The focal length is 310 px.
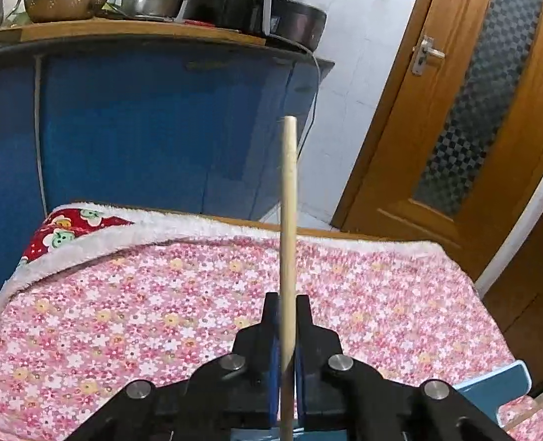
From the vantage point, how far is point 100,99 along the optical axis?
15.36 inches

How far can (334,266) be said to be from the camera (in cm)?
35.3

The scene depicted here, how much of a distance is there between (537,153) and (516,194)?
0.226 metres

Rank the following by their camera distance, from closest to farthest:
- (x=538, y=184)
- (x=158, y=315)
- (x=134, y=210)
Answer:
(x=158, y=315) < (x=134, y=210) < (x=538, y=184)

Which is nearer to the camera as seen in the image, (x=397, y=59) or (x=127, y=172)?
(x=127, y=172)

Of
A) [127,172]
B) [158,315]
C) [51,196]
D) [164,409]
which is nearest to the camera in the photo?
[164,409]

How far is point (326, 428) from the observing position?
0.211 ft

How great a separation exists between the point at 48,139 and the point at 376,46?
4.259ft

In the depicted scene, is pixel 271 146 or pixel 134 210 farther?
pixel 271 146

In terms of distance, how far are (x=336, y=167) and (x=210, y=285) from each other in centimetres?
128.2

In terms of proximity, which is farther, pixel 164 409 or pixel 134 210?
pixel 134 210

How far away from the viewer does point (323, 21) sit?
1.086m

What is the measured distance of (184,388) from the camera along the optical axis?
0.230 feet

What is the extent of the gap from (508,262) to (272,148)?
123.1 centimetres

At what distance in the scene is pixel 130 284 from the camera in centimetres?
26.3

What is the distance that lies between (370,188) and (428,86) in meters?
0.553

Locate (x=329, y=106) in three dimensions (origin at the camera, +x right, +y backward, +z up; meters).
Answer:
(0.266, -1.355, 0.541)

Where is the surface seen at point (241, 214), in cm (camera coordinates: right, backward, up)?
(-11.7, -119.9, 2.3)

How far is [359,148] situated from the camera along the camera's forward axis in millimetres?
1386

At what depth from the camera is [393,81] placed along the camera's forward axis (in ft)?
3.794

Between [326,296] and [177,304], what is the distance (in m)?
0.154

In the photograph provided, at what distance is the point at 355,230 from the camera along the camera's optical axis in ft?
4.958

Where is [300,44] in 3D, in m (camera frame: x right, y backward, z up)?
(0.108, -1.082, 0.711)
